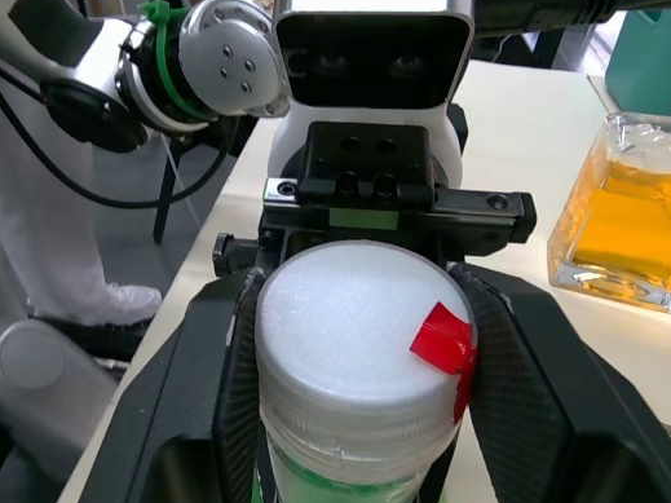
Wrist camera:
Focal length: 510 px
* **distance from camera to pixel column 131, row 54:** 26 centimetres
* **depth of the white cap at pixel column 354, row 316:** 8 centimetres
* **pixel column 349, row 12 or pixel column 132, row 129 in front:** pixel column 349, row 12
